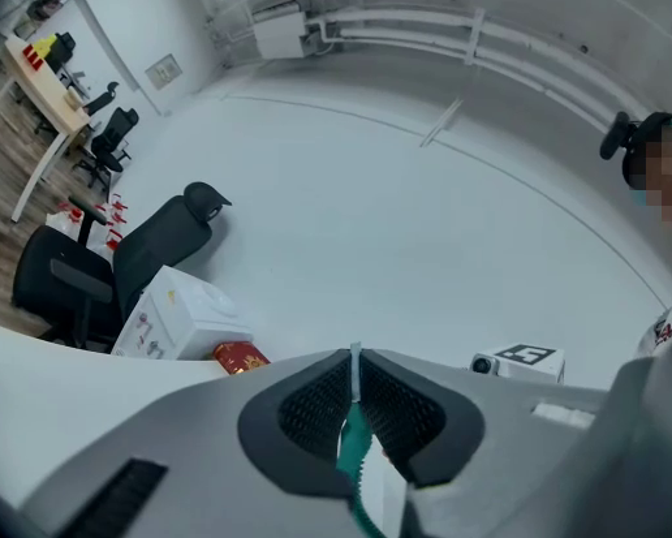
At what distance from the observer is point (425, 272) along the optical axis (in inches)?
27.63

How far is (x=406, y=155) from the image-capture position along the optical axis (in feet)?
3.014

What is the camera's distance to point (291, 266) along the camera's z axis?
824 mm

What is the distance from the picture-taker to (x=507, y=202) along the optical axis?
28.20 inches

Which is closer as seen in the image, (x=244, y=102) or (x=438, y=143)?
(x=438, y=143)

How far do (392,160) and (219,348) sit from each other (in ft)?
3.638

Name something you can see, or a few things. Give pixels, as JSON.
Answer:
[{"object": "teal zipper band", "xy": [354, 442]}]

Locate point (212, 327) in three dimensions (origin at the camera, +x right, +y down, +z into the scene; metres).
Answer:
(-0.362, 0.176, 0.535)

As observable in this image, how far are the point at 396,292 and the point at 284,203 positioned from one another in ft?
2.239

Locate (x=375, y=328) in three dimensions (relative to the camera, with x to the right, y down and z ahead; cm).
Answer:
(13.6, 21.2, 67.4)

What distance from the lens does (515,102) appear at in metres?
1.008

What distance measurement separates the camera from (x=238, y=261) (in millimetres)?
887

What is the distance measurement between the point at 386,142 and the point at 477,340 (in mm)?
1092

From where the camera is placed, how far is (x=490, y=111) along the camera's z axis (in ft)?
3.247

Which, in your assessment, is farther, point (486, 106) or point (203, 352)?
point (486, 106)

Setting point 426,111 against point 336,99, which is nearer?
point 426,111

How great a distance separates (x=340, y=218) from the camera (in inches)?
33.75

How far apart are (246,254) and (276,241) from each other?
0.520ft
